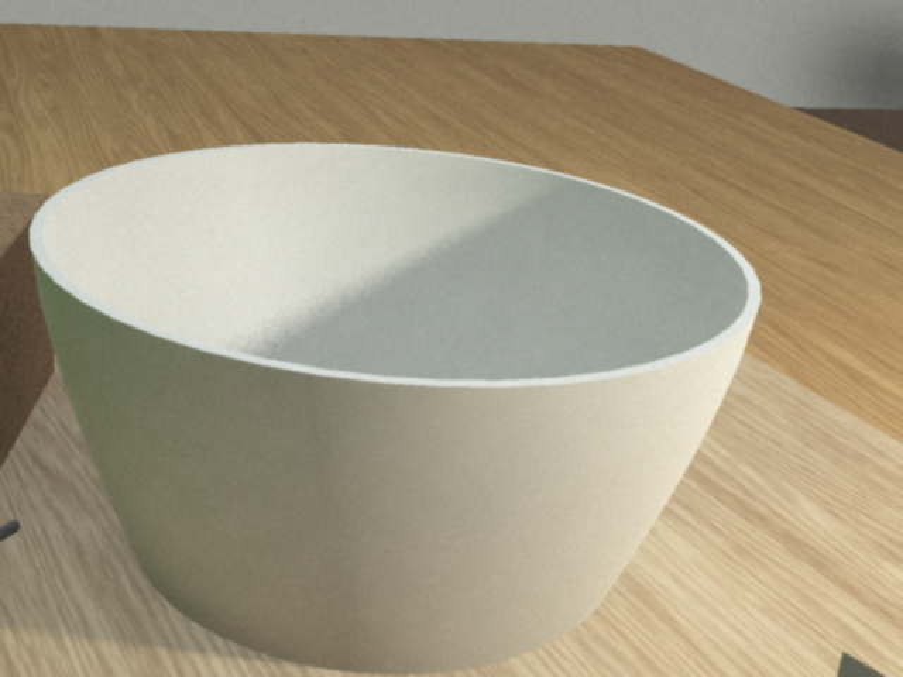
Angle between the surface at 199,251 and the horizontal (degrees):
76
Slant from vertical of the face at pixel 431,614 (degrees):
19
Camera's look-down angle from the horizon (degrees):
22
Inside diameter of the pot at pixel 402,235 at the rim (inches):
8.8
